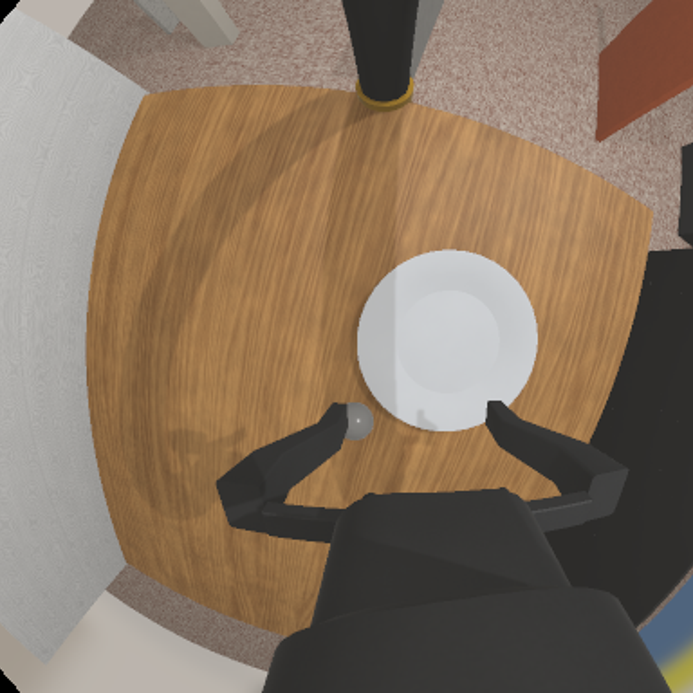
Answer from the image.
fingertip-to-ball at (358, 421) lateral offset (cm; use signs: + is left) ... 6.4
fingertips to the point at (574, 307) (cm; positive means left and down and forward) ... (-27.5, -4.2, 30.5)
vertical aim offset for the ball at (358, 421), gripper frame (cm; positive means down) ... 11.6
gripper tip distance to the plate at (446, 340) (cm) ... 30.5
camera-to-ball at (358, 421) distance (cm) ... 42.6
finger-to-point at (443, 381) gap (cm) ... 31.3
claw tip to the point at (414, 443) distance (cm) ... 35.1
